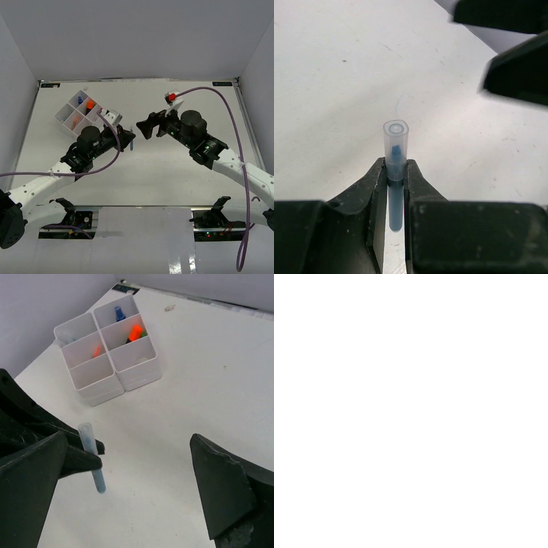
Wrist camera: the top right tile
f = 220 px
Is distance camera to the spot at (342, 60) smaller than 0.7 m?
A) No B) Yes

B)

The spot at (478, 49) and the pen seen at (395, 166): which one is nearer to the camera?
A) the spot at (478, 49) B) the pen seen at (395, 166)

B)

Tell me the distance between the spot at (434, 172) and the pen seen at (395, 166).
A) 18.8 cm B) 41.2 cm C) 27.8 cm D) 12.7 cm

C)

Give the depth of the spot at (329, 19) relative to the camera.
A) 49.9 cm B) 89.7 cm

A)

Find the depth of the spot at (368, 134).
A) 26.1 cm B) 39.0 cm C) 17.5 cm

B)

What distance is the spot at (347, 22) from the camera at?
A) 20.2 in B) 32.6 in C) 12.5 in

A)

